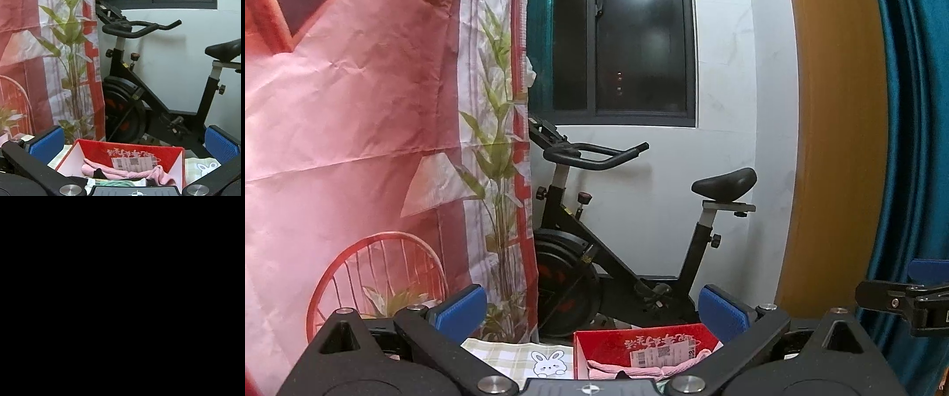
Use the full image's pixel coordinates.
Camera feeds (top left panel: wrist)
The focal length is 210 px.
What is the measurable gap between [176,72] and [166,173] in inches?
40.31

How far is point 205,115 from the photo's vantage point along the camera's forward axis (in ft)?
3.787

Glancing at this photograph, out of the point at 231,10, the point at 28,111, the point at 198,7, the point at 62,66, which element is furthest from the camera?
the point at 198,7

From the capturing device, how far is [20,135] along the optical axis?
866 millimetres

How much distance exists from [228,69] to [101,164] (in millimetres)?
1057

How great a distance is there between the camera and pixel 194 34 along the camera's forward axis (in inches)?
51.81

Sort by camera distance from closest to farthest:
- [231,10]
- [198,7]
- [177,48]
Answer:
[231,10], [198,7], [177,48]

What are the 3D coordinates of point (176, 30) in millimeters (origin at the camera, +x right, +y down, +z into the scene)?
(374, -448, 1375)

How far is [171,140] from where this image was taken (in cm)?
134.2

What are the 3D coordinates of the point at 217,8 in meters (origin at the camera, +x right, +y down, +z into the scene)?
(0.608, -0.558, 1.185)

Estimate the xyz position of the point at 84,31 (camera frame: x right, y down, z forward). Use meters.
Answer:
(-0.196, -0.350, 1.111)

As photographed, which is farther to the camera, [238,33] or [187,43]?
[187,43]

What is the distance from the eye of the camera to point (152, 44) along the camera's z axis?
1.489m

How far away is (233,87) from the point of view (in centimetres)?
129.3

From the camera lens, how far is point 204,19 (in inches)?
49.33

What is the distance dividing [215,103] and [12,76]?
124.7 cm

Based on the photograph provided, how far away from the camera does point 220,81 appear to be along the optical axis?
1.324m

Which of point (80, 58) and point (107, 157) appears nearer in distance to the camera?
point (107, 157)

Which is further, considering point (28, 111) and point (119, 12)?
point (119, 12)

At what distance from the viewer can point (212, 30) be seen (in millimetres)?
1249

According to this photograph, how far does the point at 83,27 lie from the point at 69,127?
543 mm

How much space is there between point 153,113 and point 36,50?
821mm

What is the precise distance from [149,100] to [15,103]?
2.574 ft
